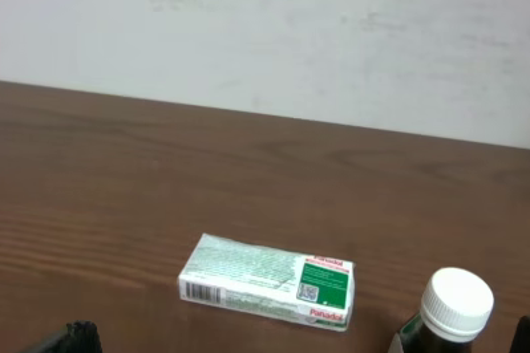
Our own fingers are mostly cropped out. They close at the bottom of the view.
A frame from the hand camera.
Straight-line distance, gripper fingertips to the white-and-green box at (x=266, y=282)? I'd put it at 214mm.
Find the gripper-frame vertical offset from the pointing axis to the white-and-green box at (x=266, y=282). Move the gripper 122mm down.
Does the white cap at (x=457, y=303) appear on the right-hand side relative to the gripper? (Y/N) Y.
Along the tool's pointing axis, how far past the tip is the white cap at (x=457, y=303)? 81mm forward.
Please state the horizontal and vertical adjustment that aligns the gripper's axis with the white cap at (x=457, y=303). It's 73mm right and 60mm down.
